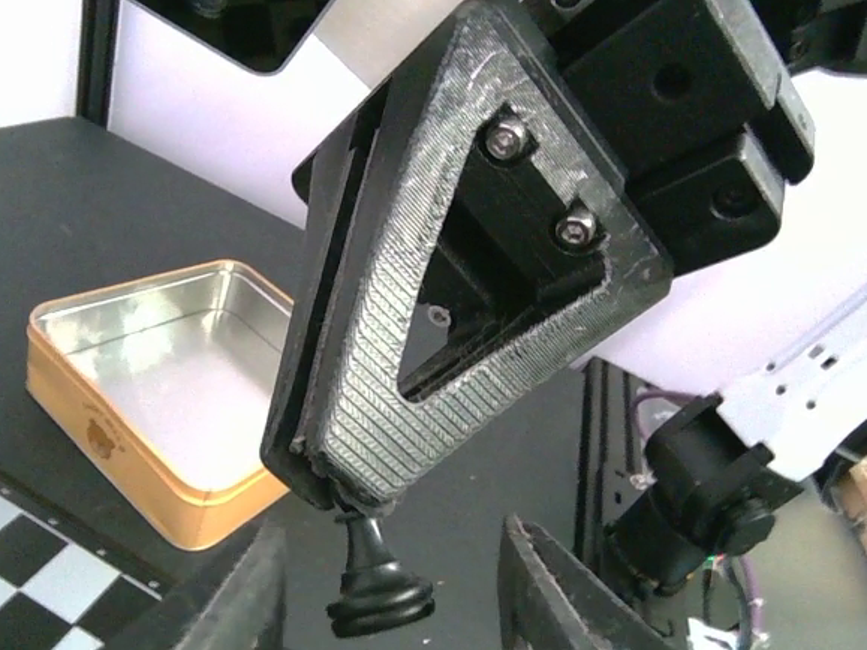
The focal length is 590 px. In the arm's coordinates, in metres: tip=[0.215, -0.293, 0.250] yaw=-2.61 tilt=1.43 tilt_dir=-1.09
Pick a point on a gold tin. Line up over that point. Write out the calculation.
Gold tin: at (156, 393)
Where the gripper would land: (394, 554)
Gap right in the image: about -0.104 m
Gap up in the image: about 0.273 m
Image right, in the arm's axes = (cos(yaw), sin(yaw)) = (cos(-2.61), sin(-2.61)) = (-0.862, -0.507)
Image up, in the arm's axes = (-sin(yaw), cos(yaw)) = (0.507, -0.862)
Move = gap right * image right + gap up * image up = -0.104 * (-0.862, -0.507) + 0.273 * (0.507, -0.862) = (0.228, -0.183) m
Goal = tip + move = (0.215, -0.293) + (0.228, -0.183) = (0.443, -0.476) m
Distance to move = sqrt(0.228^2 + (-0.183)^2) = 0.292 m
Already lined up (within 0.02 m)? 0.292 >= 0.02, so no
